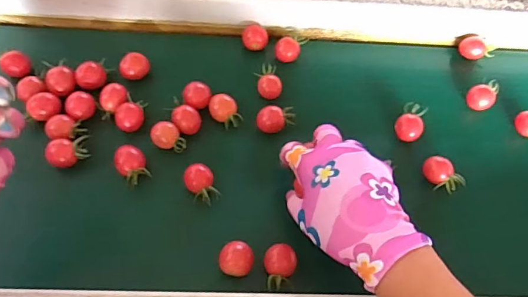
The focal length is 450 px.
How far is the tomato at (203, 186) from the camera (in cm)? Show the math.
Endpoints: (188, 165), (216, 197)
True span ≈ 4.1 cm
Apparent span = √((216 - 188)² + (197 - 165)²) = 43 px
Depth = focal length × true span / apparent span = 450 × 4.1 / 43 = 42.9 cm
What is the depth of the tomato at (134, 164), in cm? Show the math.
Endpoints: (116, 149), (138, 182)
True span ≈ 3.8 cm
Apparent span = √((138 - 116)² + (182 - 149)²) = 40 px
Depth = focal length × true span / apparent span = 450 × 3.8 / 40 = 42.8 cm
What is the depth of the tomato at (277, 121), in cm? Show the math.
Endpoints: (256, 117), (294, 117)
True span ≈ 4.0 cm
Apparent span = 294 - 256 = 38 px
Depth = focal length × true span / apparent span = 450 × 4.0 / 38 = 47.4 cm
